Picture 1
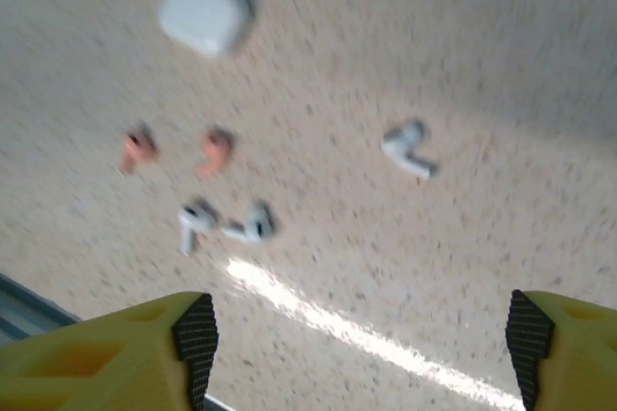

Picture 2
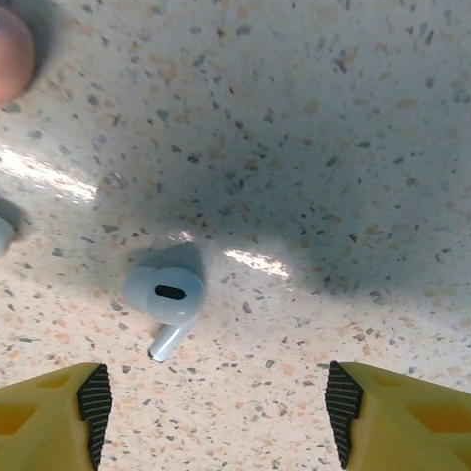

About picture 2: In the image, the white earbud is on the left.
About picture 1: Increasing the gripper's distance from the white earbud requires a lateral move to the left.
